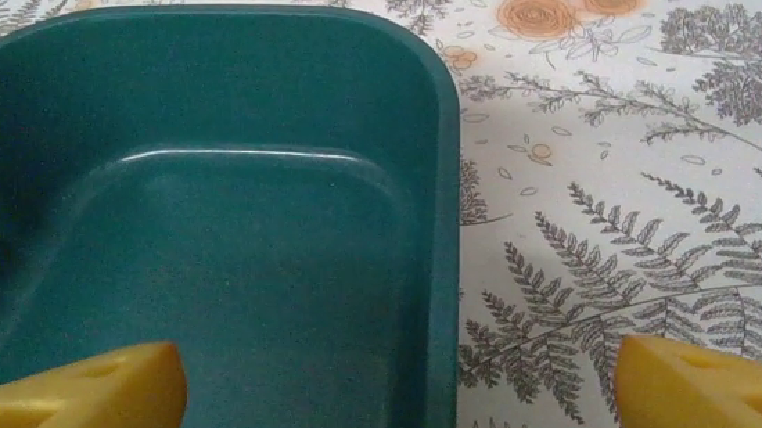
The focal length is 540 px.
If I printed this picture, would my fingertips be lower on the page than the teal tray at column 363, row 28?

Yes.

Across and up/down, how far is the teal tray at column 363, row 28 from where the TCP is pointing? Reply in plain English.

0.010 meters to the left and 0.036 meters up in the gripper frame.

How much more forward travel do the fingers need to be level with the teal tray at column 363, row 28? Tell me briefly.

Approx. 0.108 meters.

